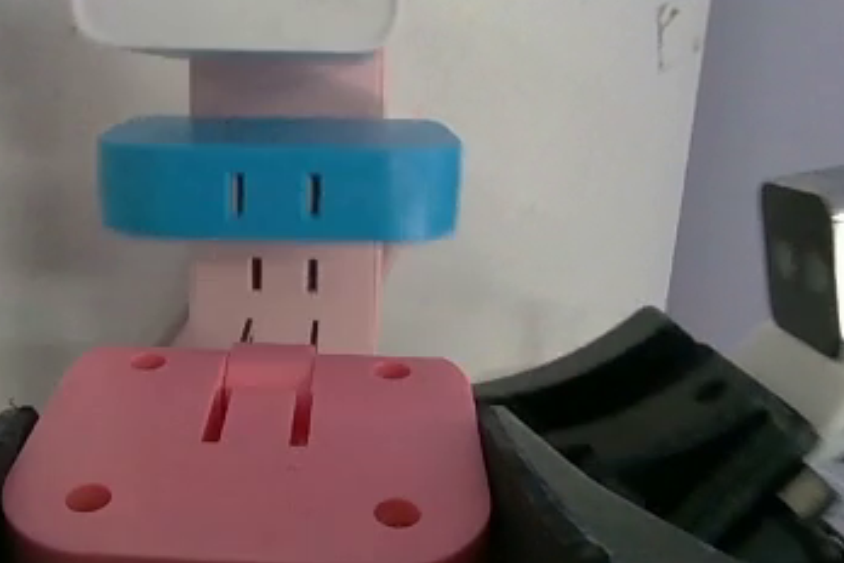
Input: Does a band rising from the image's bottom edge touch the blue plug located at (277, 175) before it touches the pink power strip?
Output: no
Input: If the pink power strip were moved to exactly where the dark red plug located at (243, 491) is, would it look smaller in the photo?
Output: no
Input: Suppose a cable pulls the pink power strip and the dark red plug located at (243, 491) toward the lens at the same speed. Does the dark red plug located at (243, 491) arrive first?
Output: yes
